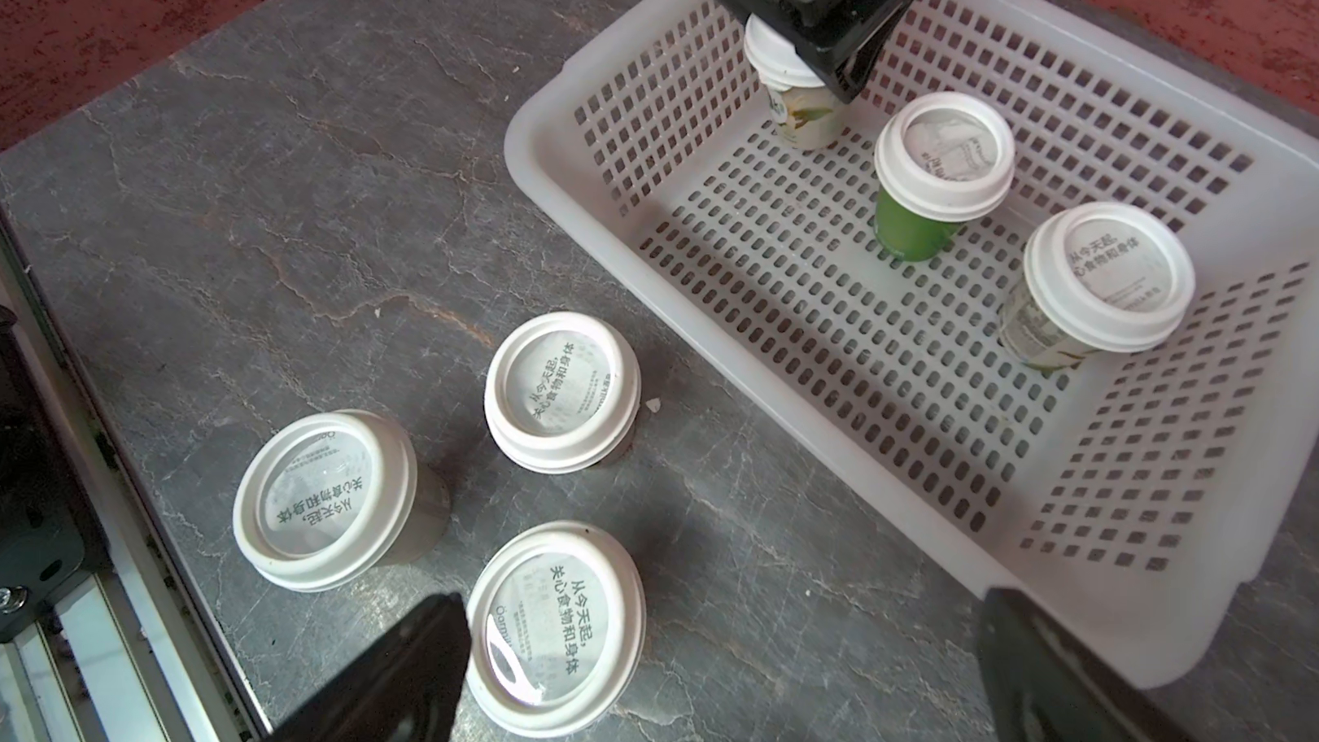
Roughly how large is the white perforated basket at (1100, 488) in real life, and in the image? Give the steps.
Actual size ≈ 35.4 cm
Edges: (585, 48), (1307, 457)
Size in the image = sqrt((1307 - 585)^2 + (457 - 48)^2) = 830 px
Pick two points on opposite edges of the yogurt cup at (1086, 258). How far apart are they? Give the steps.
Actual size ≈ 6.6 cm
Edges: (1076, 208), (1107, 350)
Size in the image = sqrt((1107 - 1076)^2 + (350 - 208)^2) = 145 px
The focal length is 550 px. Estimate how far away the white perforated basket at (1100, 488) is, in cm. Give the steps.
Depth = focal length * actual size / size in the image = 550 * 35.4 / 830 = 23.5 cm
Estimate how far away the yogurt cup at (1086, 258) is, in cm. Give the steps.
Depth = focal length * actual size / size in the image = 550 * 6.6 / 145 = 25.0 cm
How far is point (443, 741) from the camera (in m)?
0.091
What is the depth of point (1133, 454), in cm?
25.3
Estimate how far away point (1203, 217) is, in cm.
29.5
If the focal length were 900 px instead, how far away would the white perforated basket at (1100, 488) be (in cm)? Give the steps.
Depth = focal length * actual size / size in the image = 900 * 35.4 / 830 = 38.4 cm
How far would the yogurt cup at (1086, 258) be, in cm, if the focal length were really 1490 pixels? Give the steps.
Depth = focal length * actual size / size in the image = 1490 * 6.6 / 145 = 67.8 cm
